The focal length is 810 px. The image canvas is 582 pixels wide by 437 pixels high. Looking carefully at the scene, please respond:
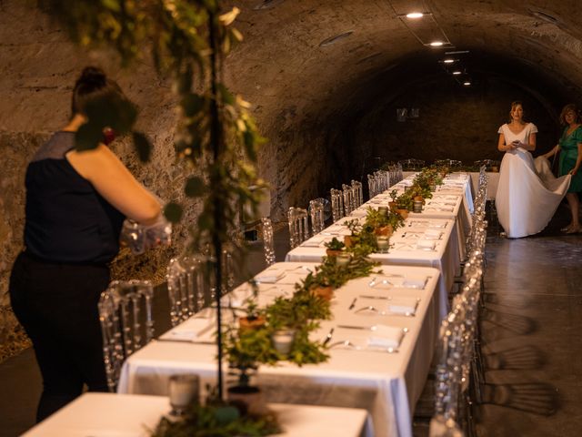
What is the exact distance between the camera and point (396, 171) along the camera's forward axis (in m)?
13.6

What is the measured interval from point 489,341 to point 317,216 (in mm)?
2156

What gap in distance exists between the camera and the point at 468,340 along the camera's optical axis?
3.54 metres

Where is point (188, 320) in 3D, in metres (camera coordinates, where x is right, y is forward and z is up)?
(-0.48, 3.82, -0.48)

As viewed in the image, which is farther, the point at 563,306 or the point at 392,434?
the point at 563,306

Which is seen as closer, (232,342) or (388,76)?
(232,342)

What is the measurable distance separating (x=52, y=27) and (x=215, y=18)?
11.3 feet

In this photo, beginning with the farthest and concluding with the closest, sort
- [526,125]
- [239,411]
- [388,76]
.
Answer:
[388,76], [526,125], [239,411]

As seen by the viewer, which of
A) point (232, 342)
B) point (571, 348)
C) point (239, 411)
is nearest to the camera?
point (239, 411)

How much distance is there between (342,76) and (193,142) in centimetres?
1136

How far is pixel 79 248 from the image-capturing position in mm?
3375

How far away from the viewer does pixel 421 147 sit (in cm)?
2008

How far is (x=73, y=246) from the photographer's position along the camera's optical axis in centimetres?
337

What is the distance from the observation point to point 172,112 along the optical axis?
8391 millimetres

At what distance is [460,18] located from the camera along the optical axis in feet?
32.6

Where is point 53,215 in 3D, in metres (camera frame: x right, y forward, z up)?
(-0.98, 3.34, 0.01)

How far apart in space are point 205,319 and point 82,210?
0.84m

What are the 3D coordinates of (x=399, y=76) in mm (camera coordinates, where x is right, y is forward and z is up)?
(2318, 17234, 3036)

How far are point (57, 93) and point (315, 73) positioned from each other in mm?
6070

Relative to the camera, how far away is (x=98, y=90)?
3.18 m

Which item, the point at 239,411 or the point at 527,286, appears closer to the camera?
the point at 239,411

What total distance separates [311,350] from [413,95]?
17.4 meters

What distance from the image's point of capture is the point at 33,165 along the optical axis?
11.0 feet
